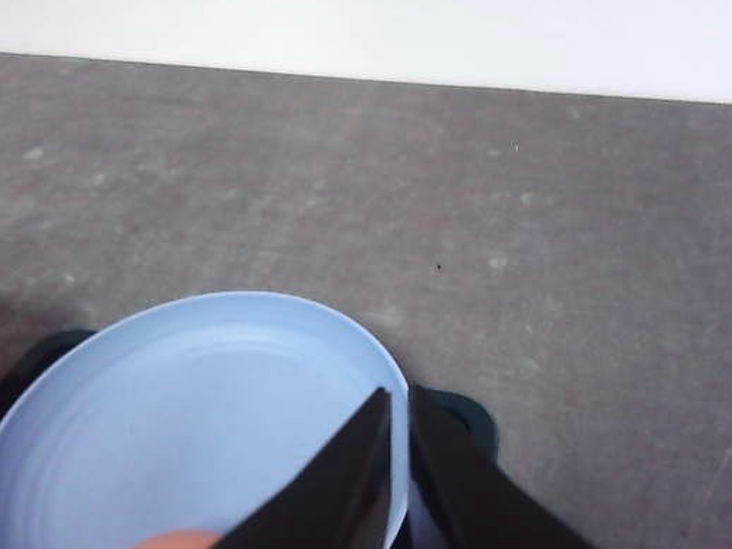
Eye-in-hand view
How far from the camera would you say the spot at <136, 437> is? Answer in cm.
33.7 cm

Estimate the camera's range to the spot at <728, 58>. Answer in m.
0.577 m

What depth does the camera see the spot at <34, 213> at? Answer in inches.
20.1 in

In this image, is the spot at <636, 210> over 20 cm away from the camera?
yep

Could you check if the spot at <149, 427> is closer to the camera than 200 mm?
nope

